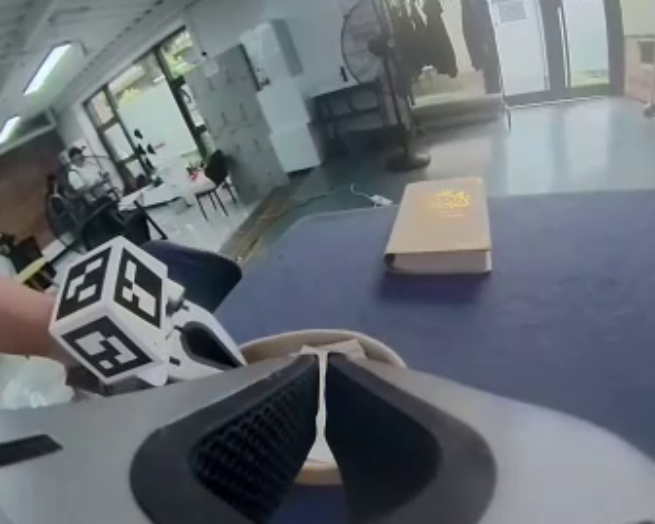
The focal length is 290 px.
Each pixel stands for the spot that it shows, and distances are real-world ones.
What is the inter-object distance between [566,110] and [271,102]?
3.278 metres

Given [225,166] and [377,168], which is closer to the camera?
[377,168]

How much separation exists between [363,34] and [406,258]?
3.084 m

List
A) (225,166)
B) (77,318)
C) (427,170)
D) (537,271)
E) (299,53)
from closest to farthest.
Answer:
(77,318) → (537,271) → (427,170) → (299,53) → (225,166)

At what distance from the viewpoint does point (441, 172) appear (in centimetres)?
225.0

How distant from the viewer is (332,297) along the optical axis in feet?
1.692

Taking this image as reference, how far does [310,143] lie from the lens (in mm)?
2997

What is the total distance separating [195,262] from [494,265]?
0.726 metres

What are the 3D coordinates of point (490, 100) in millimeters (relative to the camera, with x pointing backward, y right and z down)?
(-2739, 1872, -1767)

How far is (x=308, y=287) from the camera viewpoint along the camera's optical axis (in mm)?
552

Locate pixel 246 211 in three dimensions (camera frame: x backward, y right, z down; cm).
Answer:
(-347.8, -99.2, -60.2)

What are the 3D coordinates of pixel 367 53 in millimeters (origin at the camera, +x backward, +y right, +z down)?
(-2591, 433, -2183)

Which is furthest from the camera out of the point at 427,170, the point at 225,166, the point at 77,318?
the point at 225,166

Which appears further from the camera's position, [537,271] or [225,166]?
[225,166]

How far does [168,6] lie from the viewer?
244.2cm

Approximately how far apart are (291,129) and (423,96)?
1.630 meters

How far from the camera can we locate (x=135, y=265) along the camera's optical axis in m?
0.210

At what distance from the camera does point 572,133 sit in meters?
2.046

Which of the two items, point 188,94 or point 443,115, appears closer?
point 443,115

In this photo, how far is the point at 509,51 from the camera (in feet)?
7.908

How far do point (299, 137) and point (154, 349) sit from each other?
3.124m

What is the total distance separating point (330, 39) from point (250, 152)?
1621 millimetres

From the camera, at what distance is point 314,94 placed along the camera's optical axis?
2.892 meters
